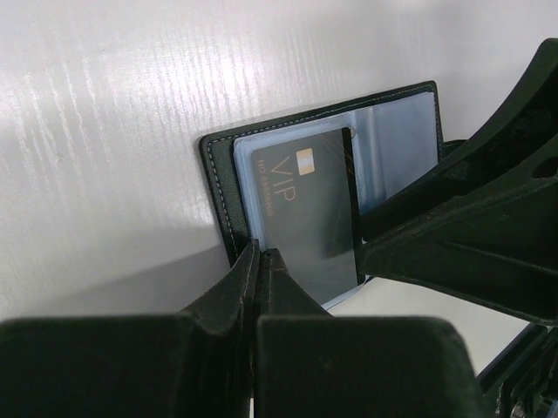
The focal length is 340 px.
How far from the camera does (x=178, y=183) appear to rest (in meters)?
0.134

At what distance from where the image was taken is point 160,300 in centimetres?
13.7

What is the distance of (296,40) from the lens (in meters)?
0.154

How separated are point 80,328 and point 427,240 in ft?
0.452

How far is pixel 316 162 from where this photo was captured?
156 mm

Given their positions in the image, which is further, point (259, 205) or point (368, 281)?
point (368, 281)

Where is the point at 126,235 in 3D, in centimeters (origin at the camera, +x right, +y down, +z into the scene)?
(-5.7, 0.8, 12.7)

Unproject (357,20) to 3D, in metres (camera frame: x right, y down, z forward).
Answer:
(0.039, -0.099, 0.173)

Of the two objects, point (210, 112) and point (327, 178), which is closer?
point (210, 112)

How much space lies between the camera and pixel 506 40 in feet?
0.838

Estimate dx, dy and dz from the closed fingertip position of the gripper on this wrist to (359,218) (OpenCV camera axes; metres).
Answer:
(0.047, -0.016, 0.030)

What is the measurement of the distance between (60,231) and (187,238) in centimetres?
4.4

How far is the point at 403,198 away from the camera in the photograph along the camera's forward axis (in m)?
0.170

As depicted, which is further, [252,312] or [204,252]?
[204,252]

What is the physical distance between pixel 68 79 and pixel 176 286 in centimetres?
8.4

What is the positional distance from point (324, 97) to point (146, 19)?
8.5cm

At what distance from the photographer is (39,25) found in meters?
0.104

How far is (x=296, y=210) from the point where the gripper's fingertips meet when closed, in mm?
25

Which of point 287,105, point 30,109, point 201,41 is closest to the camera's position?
point 30,109

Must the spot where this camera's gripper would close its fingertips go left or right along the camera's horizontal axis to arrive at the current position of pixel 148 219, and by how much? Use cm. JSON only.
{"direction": "left", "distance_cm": 4.4}

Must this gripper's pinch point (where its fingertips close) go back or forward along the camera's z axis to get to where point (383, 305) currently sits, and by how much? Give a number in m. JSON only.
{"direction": "forward", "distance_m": 0.068}

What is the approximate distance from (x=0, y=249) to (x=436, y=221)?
6.13 inches

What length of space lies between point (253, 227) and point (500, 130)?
116 mm

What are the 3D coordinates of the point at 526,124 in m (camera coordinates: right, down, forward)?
(0.106, -0.038, 0.145)

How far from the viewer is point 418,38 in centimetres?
20.0

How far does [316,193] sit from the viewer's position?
16.0cm

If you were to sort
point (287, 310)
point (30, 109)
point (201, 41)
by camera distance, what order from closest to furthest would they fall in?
point (287, 310) → point (30, 109) → point (201, 41)
